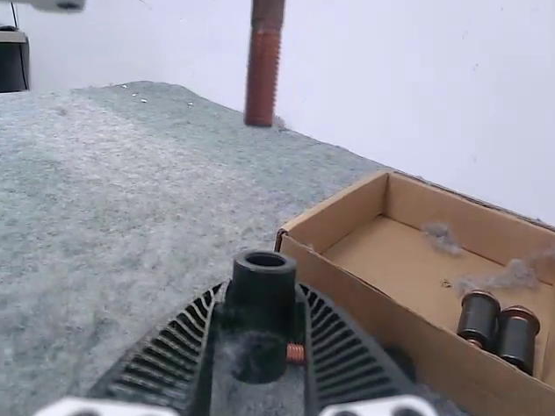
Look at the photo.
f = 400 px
- sensor-to-black sleeve located at x=259, y=288 distance: 4.4 inches
- point x=362, y=168 camera distance: 17.9 inches
- point x=337, y=88 z-depth: 19.2 inches
- d(the black sleeve located at x=259, y=288, point x=263, y=359): 0.8 inches
